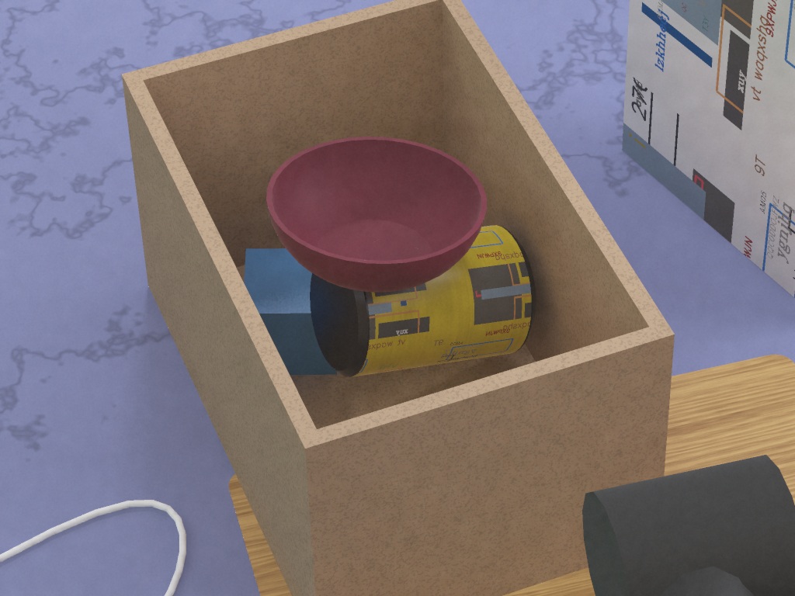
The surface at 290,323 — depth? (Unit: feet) That's 5.2 ft.
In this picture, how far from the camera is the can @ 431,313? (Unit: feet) It's 5.0 ft away.
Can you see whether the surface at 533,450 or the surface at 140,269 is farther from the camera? That would be the surface at 140,269.
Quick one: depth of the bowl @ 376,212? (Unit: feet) About 5.0 ft.
